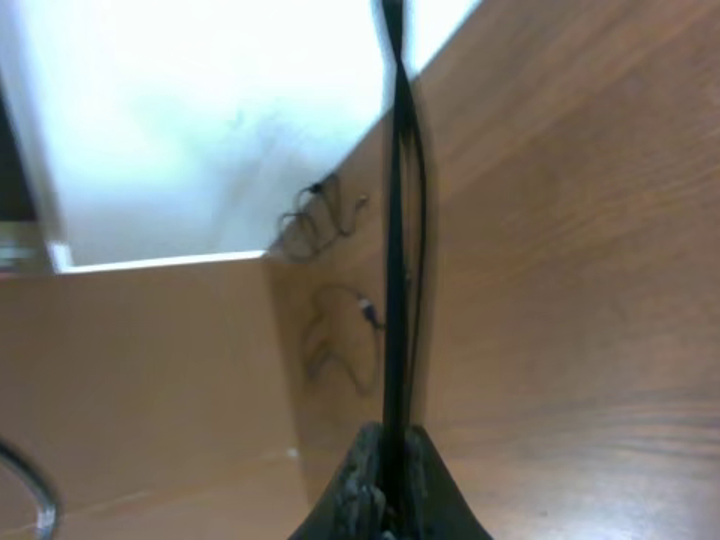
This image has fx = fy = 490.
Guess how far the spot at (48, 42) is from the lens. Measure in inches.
~16.7 inches.
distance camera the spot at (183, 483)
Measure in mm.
~900 millimetres.
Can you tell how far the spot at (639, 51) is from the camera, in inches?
~12.6 inches.
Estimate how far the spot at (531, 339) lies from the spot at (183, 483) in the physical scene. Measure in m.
~0.738 metres.
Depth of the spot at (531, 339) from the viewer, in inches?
~17.0 inches.
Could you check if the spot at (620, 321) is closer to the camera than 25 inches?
Yes.
